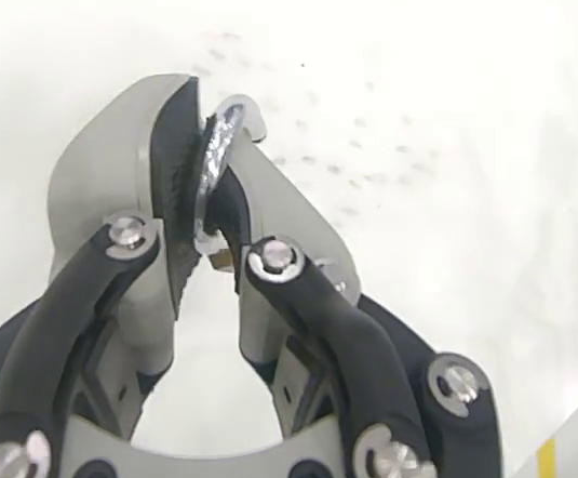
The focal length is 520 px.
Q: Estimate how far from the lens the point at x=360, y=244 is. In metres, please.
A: 0.248 m
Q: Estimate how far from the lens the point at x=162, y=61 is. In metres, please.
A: 0.167 m
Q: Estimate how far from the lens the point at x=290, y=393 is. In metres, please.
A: 0.097 m
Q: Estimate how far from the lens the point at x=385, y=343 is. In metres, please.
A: 0.085 m
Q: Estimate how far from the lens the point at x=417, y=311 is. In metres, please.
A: 0.287 m
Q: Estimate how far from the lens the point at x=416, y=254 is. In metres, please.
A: 0.275 m
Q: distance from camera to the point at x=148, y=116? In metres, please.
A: 0.104 m
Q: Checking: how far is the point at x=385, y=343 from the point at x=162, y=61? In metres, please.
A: 0.125 m
